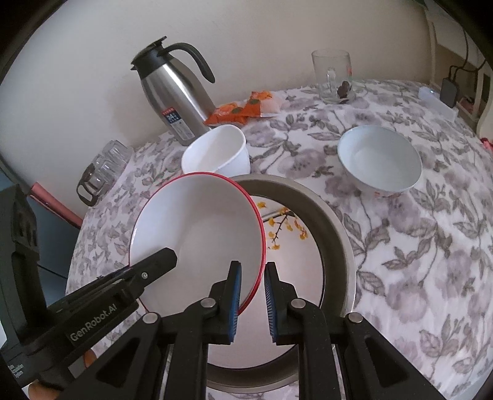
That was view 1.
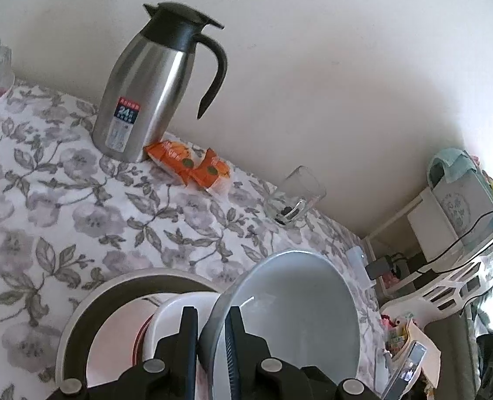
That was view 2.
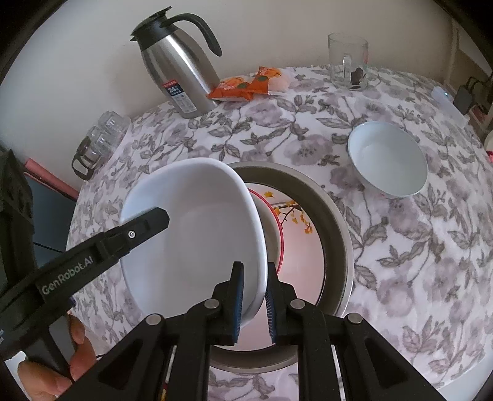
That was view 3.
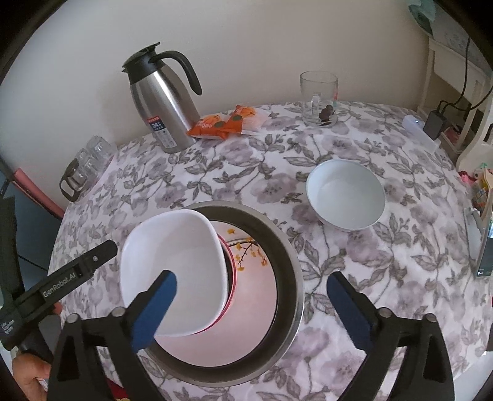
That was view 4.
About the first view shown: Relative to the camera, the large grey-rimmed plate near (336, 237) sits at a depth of 15.1 centimeters.
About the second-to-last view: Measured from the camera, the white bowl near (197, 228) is 15.0 centimeters away.
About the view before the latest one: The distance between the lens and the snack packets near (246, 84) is 32.4 centimeters.
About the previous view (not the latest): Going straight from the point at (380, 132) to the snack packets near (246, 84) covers 27.8 centimeters.
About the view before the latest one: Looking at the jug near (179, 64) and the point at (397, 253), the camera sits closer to the point at (397, 253).
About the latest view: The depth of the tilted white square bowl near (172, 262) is 17.2 centimeters.
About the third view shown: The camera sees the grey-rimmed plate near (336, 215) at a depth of 16.6 centimeters.
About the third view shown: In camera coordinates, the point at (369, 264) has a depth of 19.2 centimeters.
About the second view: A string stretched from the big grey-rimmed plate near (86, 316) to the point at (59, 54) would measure 54.2 centimeters.
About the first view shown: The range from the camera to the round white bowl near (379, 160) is 20.8 centimeters.
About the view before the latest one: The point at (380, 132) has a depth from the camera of 19.4 centimeters.
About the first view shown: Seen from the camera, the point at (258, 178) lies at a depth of 21.3 centimeters.
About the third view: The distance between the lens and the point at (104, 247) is 7.6 centimeters.
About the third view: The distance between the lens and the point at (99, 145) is 42.2 centimeters.
